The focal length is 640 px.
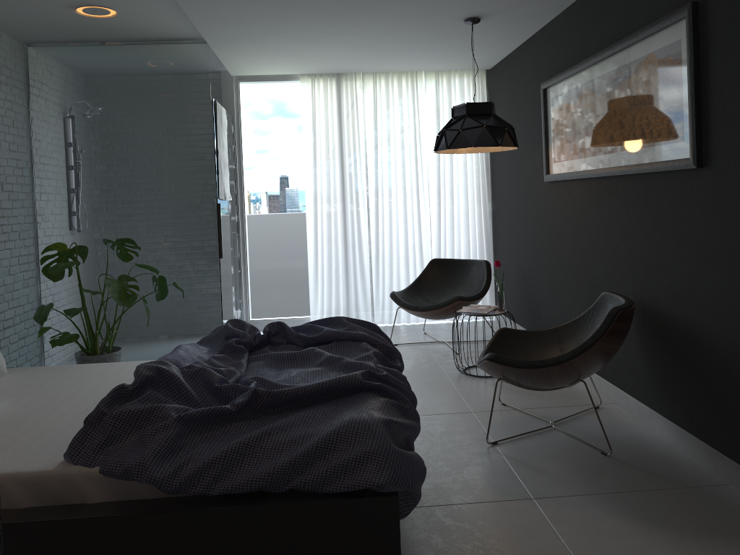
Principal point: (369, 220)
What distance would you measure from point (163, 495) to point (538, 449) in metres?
1.85

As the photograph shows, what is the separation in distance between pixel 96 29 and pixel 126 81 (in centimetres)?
49

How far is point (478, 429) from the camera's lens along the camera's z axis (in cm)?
342

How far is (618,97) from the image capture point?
11.6 ft

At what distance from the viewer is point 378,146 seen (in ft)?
20.7

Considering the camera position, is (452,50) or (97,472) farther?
(452,50)

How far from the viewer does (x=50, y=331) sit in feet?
16.4

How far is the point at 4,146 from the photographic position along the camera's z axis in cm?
454

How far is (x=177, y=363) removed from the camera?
8.62ft

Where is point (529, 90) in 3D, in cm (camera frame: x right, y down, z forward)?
(127, -103, 509)

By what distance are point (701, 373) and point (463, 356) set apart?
2.27m

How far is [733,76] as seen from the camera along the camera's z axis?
2574 mm

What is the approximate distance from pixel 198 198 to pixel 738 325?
12.5 feet

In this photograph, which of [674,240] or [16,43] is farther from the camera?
[16,43]

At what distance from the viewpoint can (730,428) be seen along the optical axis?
2686mm

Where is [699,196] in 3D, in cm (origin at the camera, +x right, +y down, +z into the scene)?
(147, -11, 283)

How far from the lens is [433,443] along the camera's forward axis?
10.7ft

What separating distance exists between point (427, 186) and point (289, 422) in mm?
4352

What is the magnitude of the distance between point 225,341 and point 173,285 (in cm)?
171

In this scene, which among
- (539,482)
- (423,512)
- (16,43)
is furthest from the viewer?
(16,43)

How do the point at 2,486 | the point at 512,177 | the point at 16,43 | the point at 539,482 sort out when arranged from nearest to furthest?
the point at 2,486 < the point at 539,482 < the point at 16,43 < the point at 512,177

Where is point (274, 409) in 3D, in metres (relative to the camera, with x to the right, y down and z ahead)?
(-0.35, 0.68, 2.31)

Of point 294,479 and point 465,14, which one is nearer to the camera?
point 294,479
